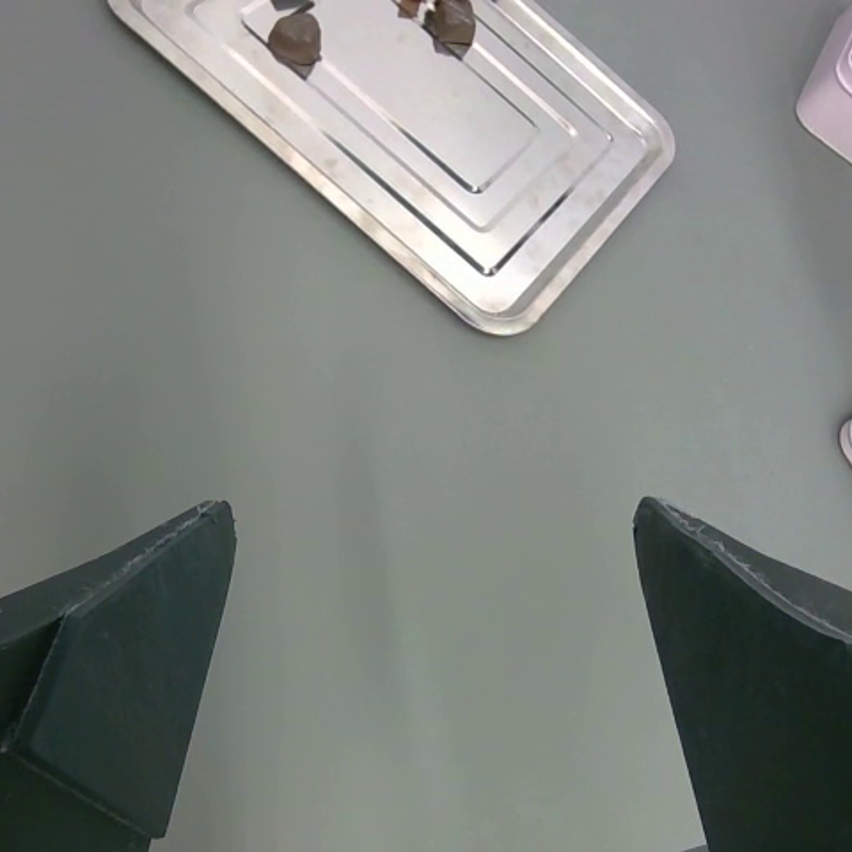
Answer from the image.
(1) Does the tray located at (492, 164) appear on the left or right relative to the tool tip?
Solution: right
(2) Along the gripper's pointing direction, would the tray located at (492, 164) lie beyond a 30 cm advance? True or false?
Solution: True
